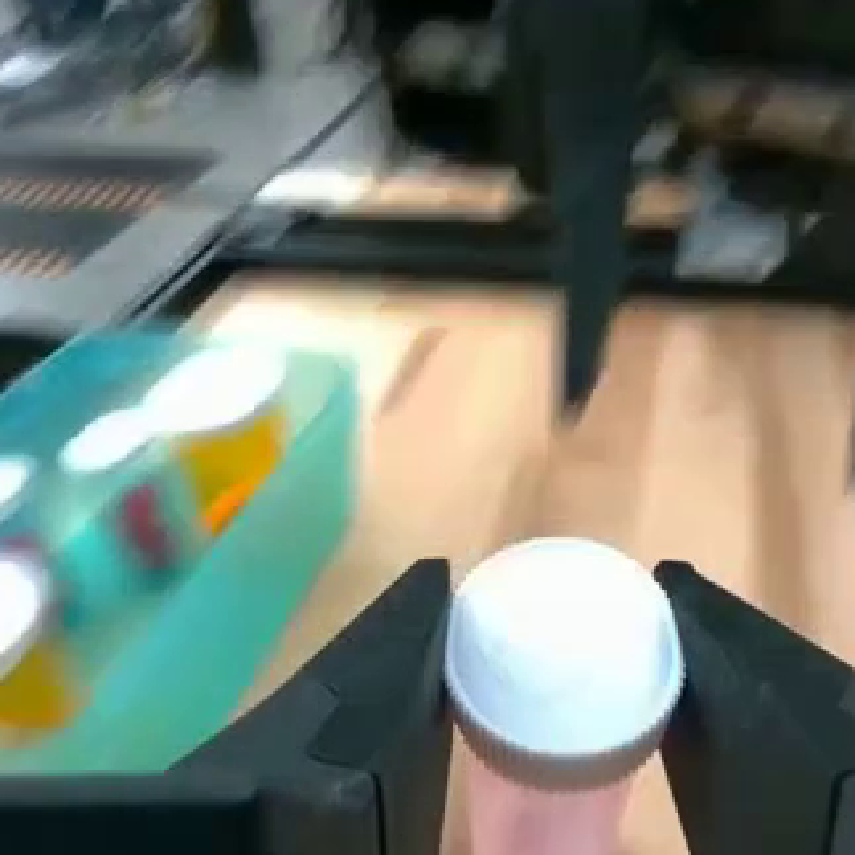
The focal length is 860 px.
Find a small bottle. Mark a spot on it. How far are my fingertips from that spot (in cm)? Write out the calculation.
Where the fingertips would meet: pixel (553, 600), depth ~ 11.0 cm
Small bottle: pixel (551, 763), depth ~ 8.3 cm
Forward = object depth - fingertip depth = 8.3 - 11.0 = -2.7 cm
Right of the fingertips ~ -0.3 cm
Down from the fingertips ~ 1.1 cm
Straight-line distance = sqrt(forward**2 + right**2 + down**2) = sqrt((-2.7)**2 + (-0.3)**2 + 1.1**2) = 2.9 cm
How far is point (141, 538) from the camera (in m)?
0.32
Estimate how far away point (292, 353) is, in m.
0.33
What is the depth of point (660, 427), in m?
0.39
